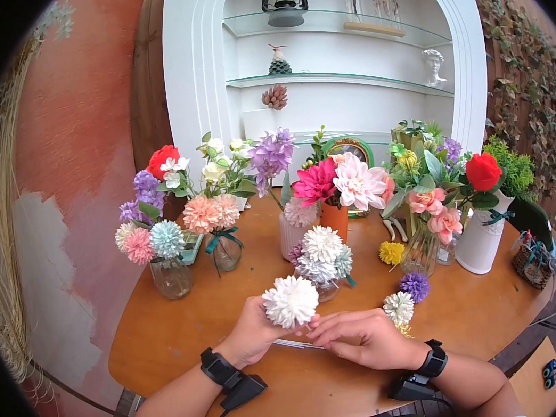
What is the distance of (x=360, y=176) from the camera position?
1.104ft

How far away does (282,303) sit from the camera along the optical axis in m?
0.213

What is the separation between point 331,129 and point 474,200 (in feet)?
1.714

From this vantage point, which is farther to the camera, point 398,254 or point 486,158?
point 398,254

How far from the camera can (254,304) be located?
0.259 meters

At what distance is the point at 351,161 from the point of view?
0.328m

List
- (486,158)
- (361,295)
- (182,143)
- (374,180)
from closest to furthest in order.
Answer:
(486,158) < (374,180) < (361,295) < (182,143)

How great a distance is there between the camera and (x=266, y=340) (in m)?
0.228

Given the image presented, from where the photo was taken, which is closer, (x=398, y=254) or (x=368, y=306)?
(x=368, y=306)

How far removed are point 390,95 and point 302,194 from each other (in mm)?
594

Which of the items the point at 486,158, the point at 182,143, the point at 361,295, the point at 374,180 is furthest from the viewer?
the point at 182,143

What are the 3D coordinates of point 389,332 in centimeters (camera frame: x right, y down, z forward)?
(12.8, 14.4, 19.3)

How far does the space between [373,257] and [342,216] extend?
0.140 m

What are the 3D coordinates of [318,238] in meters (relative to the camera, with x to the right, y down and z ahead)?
(0.063, 0.046, 0.328)

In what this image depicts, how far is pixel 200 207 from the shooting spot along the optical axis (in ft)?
1.142

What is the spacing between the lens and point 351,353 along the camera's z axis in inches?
8.04

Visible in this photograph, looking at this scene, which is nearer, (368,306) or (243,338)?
(243,338)

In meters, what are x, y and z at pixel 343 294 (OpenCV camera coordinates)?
(0.125, 0.167, 0.376)

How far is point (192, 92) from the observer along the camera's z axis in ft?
1.647

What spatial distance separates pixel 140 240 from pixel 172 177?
0.396ft

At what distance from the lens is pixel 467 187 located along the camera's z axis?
9.74 inches

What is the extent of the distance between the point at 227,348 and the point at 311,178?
31.1 cm

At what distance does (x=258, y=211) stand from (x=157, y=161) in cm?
42.3
